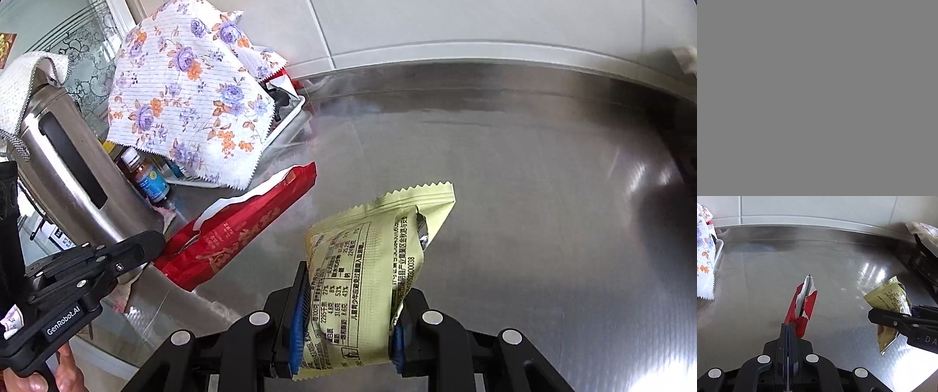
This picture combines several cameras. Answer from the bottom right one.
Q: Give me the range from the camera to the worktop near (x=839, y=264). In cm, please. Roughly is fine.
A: approx. 44 centimetres
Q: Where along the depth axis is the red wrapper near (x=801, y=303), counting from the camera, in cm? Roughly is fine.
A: approx. 16 centimetres
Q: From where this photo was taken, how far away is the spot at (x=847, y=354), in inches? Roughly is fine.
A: approx. 9 inches
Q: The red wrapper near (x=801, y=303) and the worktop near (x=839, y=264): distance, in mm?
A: approx. 303 millimetres
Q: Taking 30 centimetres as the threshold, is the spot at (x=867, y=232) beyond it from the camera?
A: yes
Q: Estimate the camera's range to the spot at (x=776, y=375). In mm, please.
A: approx. 68 millimetres
